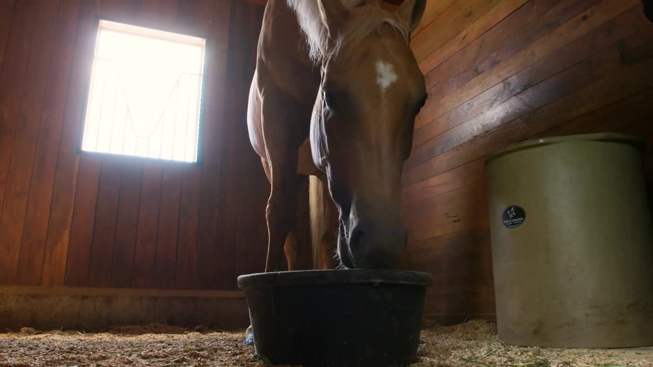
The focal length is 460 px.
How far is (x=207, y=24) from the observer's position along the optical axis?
3678 millimetres

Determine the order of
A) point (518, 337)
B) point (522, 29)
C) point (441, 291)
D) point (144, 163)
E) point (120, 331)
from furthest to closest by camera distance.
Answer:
point (144, 163) > point (120, 331) > point (441, 291) > point (522, 29) > point (518, 337)

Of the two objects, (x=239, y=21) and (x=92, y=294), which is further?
(x=239, y=21)

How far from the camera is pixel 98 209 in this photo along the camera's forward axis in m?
3.15

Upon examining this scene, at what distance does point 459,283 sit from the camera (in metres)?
2.12

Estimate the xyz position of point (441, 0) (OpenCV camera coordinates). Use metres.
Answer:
(0.64, -1.02, 2.55)

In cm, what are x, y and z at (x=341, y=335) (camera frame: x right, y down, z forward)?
(3, 30, 91)

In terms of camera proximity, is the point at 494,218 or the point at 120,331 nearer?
the point at 494,218

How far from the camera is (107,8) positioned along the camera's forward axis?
343 centimetres

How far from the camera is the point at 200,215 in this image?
335 centimetres

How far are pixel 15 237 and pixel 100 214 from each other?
1.65ft

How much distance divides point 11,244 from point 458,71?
9.48ft

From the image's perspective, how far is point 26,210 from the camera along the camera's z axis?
9.81 feet

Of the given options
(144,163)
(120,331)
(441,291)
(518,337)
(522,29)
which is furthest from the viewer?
(144,163)

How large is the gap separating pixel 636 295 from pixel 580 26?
3.15 ft

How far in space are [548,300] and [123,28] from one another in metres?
3.44

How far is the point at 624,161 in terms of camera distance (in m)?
1.30

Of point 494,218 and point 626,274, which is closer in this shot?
point 626,274

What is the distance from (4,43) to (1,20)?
165 millimetres

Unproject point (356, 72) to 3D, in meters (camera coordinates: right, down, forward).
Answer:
(0.07, -0.27, 1.10)

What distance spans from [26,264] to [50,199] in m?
0.44

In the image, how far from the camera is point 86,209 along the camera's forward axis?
3.12 m

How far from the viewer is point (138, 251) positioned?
10.3 ft
